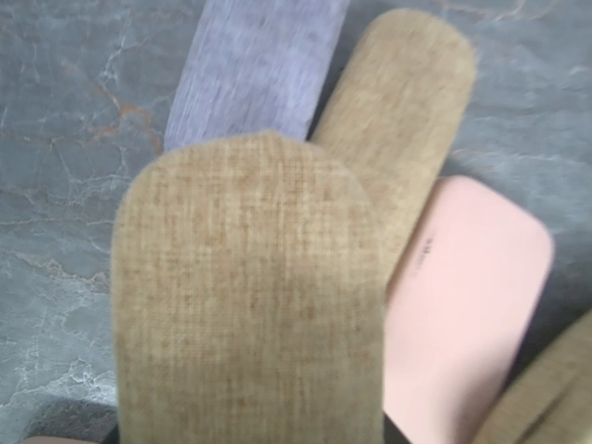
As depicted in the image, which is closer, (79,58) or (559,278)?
(79,58)

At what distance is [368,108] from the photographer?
0.141 m

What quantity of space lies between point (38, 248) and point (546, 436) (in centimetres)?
23.6

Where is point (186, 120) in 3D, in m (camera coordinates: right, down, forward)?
(-0.046, -0.039, 0.117)

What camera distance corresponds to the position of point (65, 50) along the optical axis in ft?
0.449

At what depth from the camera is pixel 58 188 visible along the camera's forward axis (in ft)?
0.434

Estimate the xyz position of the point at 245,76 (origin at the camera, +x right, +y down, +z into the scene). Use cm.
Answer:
(-2.1, -5.6, 12.0)

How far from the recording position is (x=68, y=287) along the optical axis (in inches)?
5.16

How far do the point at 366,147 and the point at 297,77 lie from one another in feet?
0.137

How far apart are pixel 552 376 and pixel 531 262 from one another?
0.048 m

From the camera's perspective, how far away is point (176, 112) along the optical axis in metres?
0.118

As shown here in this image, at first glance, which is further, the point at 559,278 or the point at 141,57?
the point at 559,278

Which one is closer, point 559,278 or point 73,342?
point 73,342

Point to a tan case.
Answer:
(248, 307)

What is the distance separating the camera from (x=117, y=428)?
0.064 m

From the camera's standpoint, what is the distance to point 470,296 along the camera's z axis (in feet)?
0.486

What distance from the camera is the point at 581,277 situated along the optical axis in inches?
8.00

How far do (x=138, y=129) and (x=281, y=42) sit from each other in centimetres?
8.2
